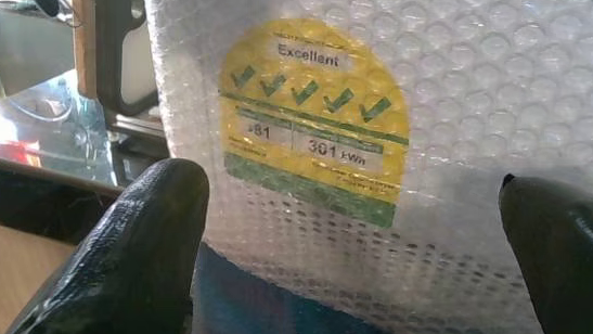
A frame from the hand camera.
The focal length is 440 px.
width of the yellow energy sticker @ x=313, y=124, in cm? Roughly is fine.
8
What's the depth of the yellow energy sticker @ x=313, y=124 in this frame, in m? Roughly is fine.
0.18
